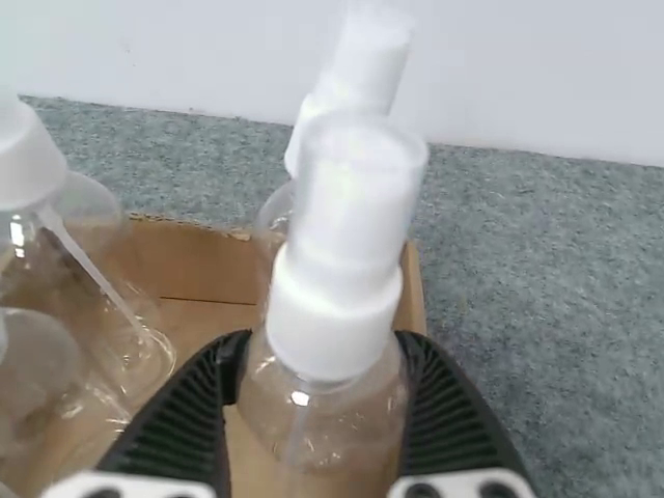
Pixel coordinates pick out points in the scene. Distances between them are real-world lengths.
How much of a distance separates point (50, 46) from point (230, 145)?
0.162 m

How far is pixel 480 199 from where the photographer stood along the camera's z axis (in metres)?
0.367

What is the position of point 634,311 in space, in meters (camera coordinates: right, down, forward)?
(0.192, 0.040, 0.307)

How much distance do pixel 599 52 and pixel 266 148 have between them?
264 millimetres

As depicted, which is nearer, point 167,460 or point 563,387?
point 167,460

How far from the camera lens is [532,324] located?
0.977ft

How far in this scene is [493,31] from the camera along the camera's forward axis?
1.108 feet

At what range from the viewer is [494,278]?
0.319 m

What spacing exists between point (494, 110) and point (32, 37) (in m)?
0.377

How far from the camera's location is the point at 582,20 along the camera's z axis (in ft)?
1.065

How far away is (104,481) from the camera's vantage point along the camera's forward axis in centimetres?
7.4

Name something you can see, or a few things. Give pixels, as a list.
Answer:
- upright clear bottle (338, 258)

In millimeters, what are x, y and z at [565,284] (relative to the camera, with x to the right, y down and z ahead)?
(152, 24, 318)

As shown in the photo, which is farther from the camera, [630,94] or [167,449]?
[630,94]

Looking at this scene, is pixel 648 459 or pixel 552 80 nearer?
pixel 648 459

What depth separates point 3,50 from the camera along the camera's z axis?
0.383m

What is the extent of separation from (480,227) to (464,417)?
273 millimetres

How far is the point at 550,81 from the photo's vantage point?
36.1cm
